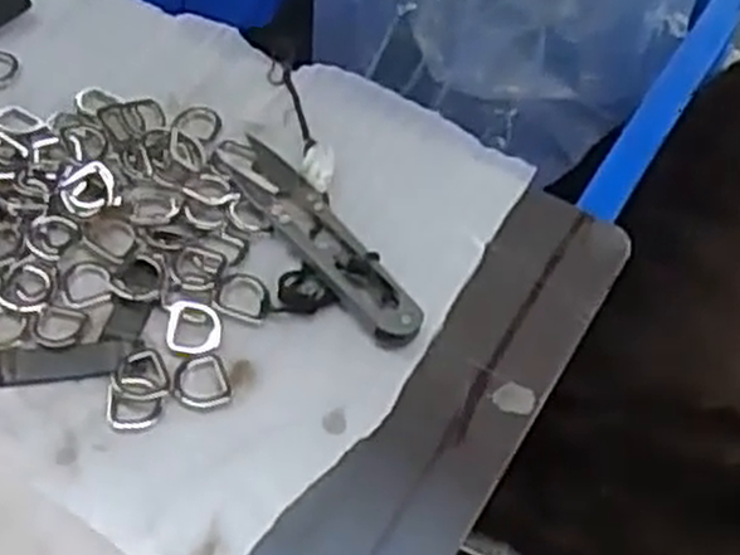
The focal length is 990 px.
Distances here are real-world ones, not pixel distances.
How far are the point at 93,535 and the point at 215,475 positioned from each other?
0.040 m

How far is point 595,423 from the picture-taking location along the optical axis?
0.485 m

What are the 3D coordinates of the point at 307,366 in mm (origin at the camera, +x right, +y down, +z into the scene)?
(-20, 29, 319)

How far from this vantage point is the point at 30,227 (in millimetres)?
337

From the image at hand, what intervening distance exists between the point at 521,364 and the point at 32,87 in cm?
21.4

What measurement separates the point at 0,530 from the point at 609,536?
349 mm

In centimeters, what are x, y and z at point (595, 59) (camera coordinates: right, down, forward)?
(12.1, -11.8, 56.2)

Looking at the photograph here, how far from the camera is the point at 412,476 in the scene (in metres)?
0.303

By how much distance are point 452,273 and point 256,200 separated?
73mm

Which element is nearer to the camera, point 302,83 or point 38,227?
point 38,227

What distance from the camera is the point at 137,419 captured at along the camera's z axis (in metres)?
0.302

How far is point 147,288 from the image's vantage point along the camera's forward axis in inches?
12.93

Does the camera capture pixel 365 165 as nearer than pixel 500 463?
No

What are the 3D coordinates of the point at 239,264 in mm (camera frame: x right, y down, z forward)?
(-45, -4, 338)

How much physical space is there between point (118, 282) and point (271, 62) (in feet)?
0.397

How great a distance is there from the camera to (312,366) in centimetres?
32.0

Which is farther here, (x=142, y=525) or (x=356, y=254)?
(x=356, y=254)

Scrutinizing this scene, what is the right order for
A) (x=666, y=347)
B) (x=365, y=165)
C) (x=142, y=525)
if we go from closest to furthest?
(x=142, y=525)
(x=365, y=165)
(x=666, y=347)

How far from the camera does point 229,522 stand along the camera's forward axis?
286 millimetres

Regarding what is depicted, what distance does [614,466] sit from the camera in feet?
1.618

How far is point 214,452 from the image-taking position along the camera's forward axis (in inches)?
11.79

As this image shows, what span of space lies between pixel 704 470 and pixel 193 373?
0.265 m

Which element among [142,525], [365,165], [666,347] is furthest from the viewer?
[666,347]
